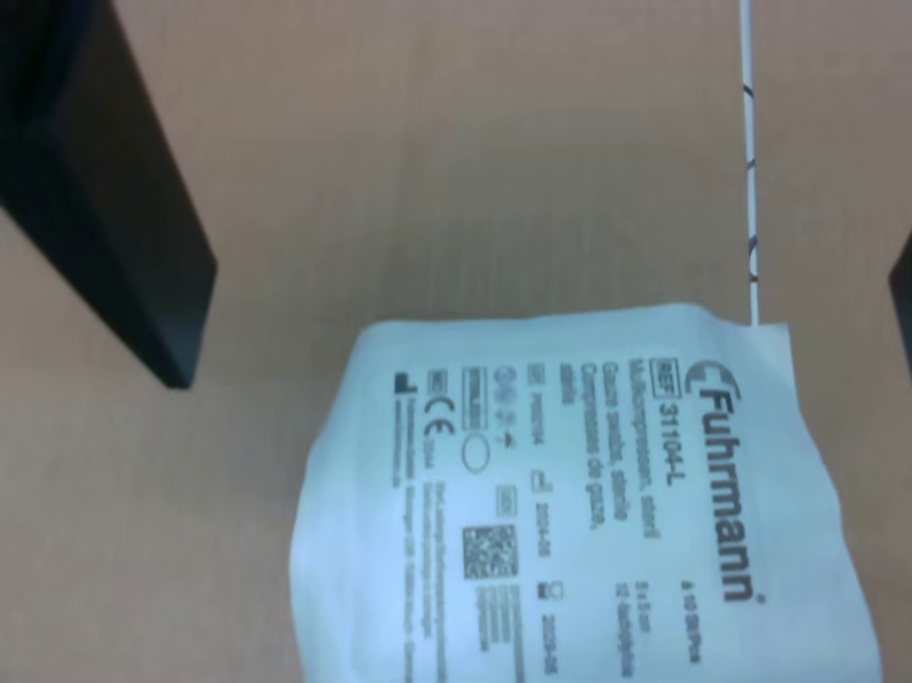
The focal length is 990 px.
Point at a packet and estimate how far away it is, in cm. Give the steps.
Position in the image: (588, 522)
Edge pixels: (291, 540), (840, 508)
Span in the image = sqrt((840 - 291)^2 + (540 - 508)^2) = 550 px
True span: about 8.8 cm
Depth = focal length * true span / span in the image = 990 * 8.8 / 550 = 15.8 cm
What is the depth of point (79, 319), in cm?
21.1
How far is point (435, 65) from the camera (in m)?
0.233
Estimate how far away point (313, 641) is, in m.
0.154
